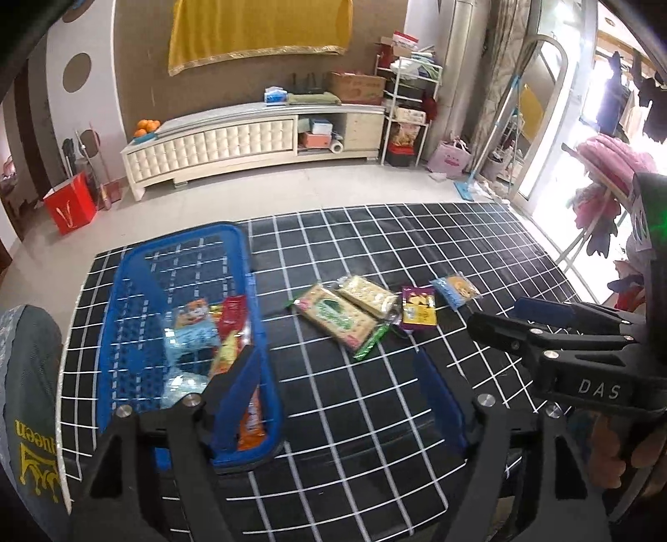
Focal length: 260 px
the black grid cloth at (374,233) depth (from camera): 0.494 m
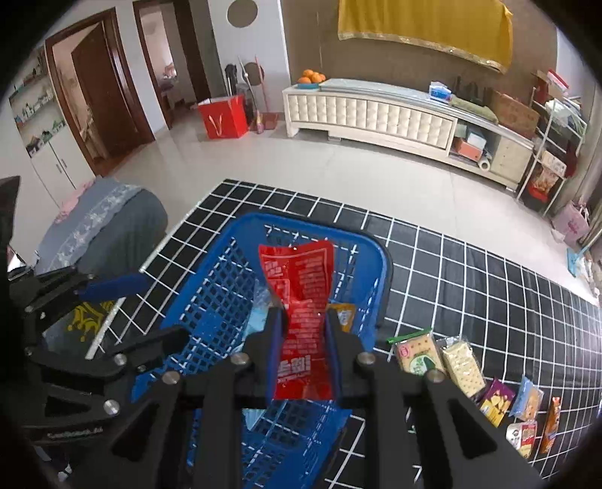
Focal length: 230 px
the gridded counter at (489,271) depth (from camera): 0.313 m
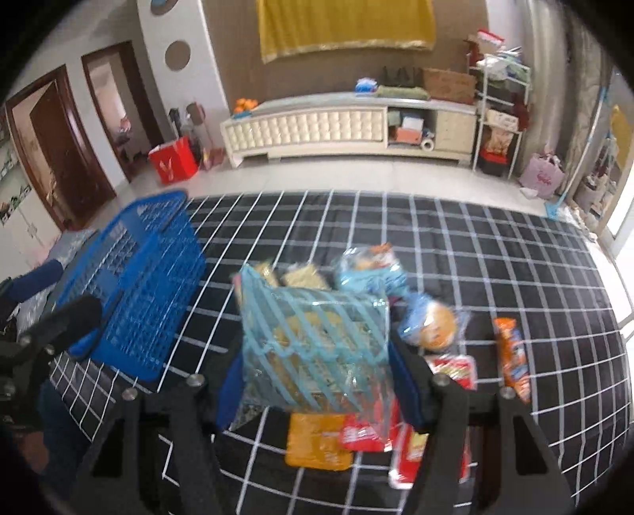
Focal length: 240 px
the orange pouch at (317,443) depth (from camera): 0.185 m
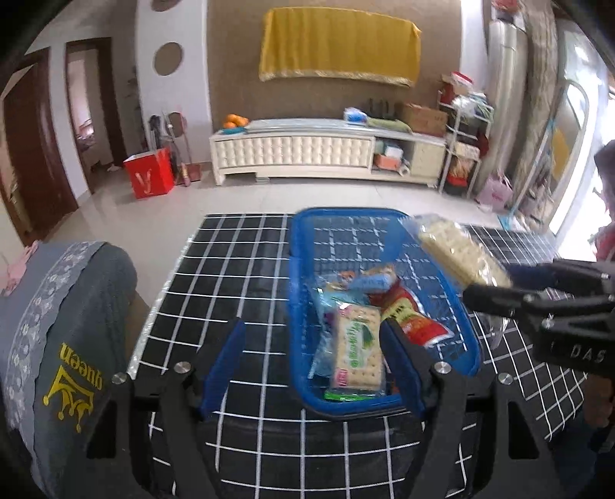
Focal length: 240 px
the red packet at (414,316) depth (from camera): 0.246 m
